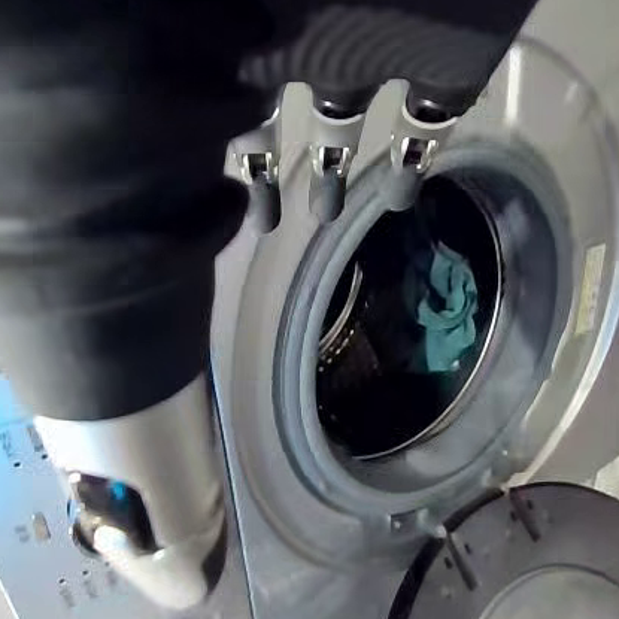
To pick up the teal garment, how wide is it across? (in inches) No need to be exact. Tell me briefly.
Around 3in across.

